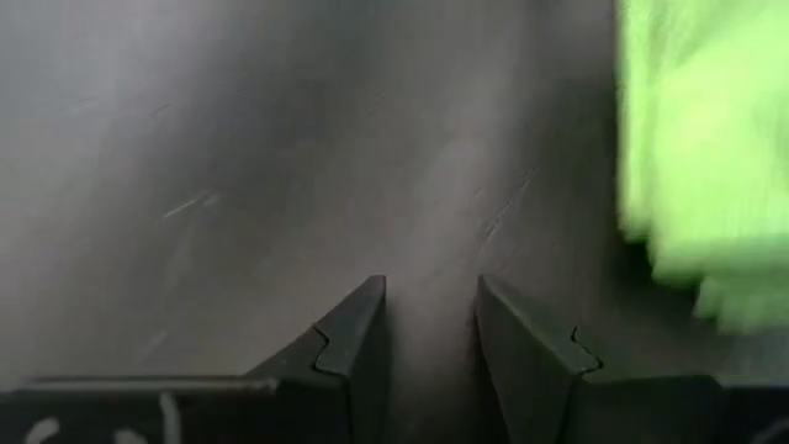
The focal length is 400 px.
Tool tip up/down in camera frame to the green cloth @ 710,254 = up
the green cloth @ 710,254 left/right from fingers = 7 cm right
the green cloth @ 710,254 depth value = 11 cm
